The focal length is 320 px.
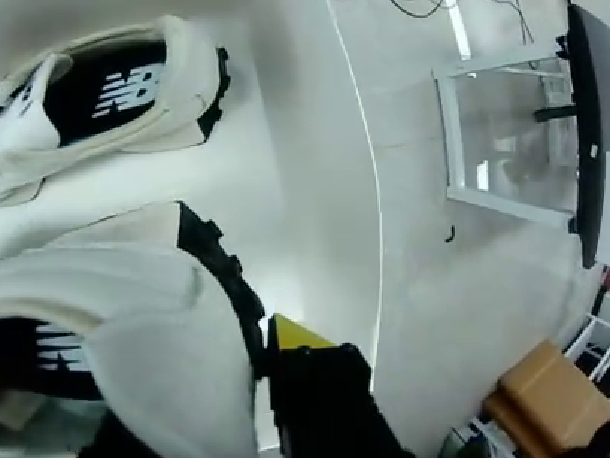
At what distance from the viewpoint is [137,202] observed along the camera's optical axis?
23.5 cm

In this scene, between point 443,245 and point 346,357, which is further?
point 443,245

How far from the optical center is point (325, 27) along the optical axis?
12.2cm

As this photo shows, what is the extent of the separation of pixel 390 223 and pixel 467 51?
913 mm

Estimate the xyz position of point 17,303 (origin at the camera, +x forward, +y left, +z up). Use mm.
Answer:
(56, 75, -23)

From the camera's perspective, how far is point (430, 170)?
1.249 m

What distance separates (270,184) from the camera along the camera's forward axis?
26.4 centimetres

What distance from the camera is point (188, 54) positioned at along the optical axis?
0.124 meters

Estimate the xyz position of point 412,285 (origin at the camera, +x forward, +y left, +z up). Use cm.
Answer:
(137.5, -49.9, -26.1)

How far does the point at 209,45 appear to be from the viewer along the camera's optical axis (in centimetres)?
14.8

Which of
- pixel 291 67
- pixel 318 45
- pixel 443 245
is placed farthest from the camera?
pixel 443 245

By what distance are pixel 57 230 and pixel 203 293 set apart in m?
0.228

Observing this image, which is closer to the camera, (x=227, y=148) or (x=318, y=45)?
(x=318, y=45)

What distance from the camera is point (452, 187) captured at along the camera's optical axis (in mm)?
1276

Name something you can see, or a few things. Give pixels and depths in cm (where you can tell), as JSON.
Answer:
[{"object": "open shoebox", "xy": [319, 152], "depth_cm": 18.0}, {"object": "held shoe", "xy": [58, 378]}]

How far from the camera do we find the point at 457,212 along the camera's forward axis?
1354 mm

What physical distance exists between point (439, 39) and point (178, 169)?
1.373 m

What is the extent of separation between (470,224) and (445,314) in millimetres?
474
